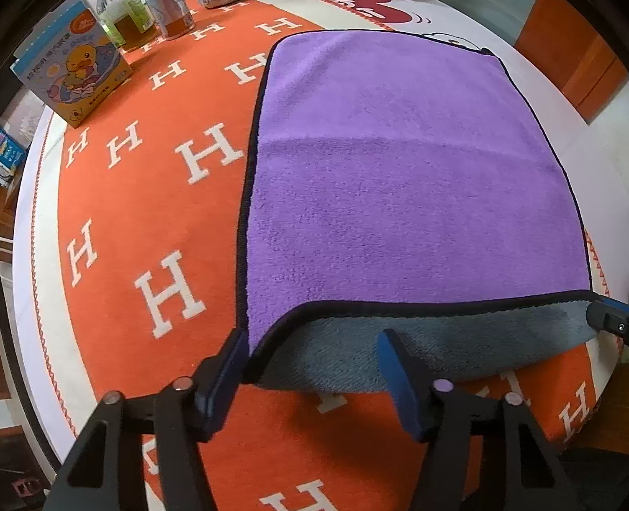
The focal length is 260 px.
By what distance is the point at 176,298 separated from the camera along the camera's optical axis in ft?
0.48

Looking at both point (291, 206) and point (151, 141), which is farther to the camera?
point (151, 141)

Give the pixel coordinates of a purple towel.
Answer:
(403,173)

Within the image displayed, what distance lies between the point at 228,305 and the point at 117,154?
199 millimetres

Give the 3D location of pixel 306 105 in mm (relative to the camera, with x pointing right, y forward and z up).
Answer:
(-6, 172, 113)

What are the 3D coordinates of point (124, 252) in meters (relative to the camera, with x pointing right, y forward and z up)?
(-0.144, 0.158, 0.004)

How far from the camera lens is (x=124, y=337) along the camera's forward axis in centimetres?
14.1

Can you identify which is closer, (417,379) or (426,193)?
(417,379)

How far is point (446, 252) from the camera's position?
0.14 meters

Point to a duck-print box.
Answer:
[74, 82]

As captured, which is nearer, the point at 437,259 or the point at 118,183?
the point at 437,259

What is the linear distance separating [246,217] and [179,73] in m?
0.23

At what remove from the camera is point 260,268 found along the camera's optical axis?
0.14 metres

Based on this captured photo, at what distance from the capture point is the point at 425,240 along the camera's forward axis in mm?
142

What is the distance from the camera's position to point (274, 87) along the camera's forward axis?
0.18 meters

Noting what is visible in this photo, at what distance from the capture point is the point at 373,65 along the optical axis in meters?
0.18

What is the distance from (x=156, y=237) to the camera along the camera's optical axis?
0.16 meters

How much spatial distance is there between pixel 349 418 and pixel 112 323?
178 millimetres

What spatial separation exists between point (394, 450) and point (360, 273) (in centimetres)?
11.1
